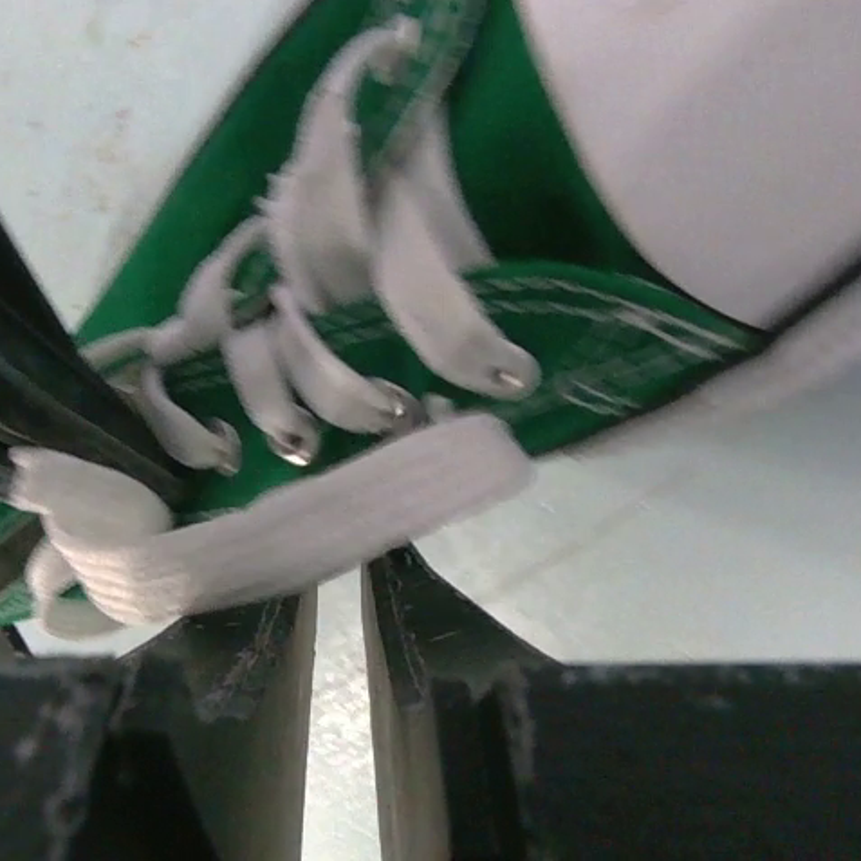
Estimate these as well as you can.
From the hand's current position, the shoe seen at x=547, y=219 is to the right.
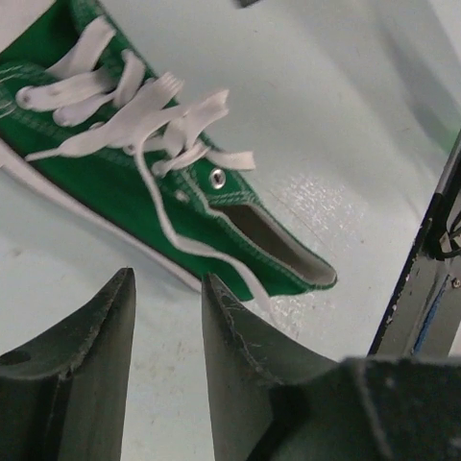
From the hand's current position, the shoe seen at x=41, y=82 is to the left.
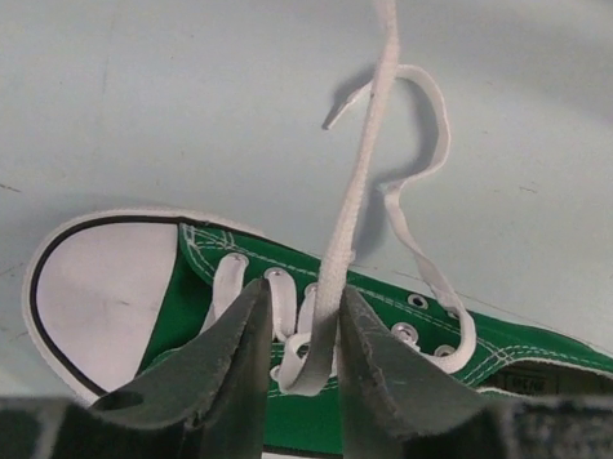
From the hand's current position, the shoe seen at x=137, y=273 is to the left.
